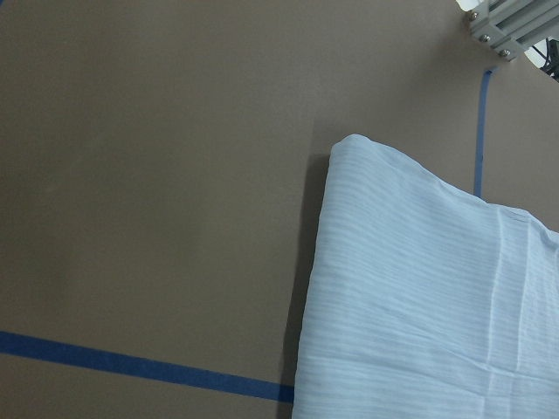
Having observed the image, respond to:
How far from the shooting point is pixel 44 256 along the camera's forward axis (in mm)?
212

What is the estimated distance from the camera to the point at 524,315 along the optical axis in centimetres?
37.5

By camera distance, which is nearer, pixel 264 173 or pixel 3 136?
pixel 3 136

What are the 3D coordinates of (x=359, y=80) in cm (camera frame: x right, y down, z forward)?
(6.7, -11.0, 34.1)

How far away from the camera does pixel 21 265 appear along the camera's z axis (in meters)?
0.207

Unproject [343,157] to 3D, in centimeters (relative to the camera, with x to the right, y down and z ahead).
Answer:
(4.6, -3.9, 29.3)

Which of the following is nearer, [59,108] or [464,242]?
[59,108]

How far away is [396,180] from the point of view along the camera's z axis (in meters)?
0.319

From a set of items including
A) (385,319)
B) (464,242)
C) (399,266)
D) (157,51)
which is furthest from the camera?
(464,242)

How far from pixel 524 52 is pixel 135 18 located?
0.430 metres

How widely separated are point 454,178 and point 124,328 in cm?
30.2

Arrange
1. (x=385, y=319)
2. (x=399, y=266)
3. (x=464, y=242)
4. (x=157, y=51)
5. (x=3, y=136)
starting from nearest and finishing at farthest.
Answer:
(x=3, y=136) → (x=157, y=51) → (x=385, y=319) → (x=399, y=266) → (x=464, y=242)

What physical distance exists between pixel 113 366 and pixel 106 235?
0.071 meters

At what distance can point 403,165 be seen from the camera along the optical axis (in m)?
0.324

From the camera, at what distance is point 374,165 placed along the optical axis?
0.302 metres

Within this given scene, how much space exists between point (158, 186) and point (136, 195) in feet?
0.047

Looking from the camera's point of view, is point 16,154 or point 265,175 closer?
point 16,154

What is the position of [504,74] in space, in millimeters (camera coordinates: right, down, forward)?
(243, -149, 439)

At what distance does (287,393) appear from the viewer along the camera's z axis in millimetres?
259

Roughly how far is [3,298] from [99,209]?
63 millimetres

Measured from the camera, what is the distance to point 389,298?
307mm

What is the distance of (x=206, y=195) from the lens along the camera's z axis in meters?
0.259

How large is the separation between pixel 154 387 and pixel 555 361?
366 mm
